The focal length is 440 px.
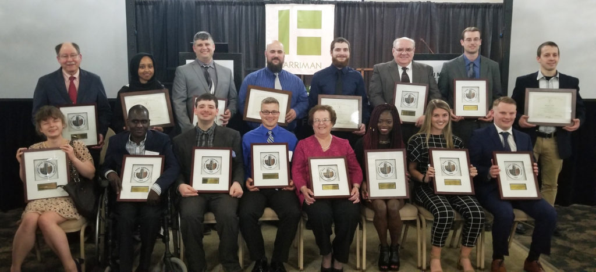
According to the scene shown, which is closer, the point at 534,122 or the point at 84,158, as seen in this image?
the point at 84,158

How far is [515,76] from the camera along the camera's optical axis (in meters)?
6.14

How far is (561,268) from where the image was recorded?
3.96 meters

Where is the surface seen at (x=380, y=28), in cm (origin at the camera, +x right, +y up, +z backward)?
(147, 192, -786)

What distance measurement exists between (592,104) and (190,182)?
5279 mm

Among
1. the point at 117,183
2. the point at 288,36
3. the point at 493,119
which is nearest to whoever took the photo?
the point at 117,183

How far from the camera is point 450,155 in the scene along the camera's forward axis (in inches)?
150

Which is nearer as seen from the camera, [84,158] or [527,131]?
[84,158]

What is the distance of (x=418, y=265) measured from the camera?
12.6ft

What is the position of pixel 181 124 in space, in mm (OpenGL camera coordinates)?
(-1148, 112, -4375)

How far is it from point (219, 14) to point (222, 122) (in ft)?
12.5

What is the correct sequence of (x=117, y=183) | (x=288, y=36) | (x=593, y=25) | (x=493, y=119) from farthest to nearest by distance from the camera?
(x=288, y=36) > (x=593, y=25) > (x=493, y=119) > (x=117, y=183)

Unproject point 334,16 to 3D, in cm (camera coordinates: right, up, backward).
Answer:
(65, 210, -776)

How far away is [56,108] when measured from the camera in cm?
373

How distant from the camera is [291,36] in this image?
7.55m

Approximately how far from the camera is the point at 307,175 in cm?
385

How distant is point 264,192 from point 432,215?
145 centimetres

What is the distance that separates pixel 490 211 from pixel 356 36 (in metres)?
4.76

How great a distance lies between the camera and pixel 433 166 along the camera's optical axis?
3795 mm

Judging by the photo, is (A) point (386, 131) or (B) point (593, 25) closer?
(A) point (386, 131)

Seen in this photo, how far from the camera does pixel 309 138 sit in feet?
12.9

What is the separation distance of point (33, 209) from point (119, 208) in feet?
2.19

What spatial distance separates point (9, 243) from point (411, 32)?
6635 millimetres
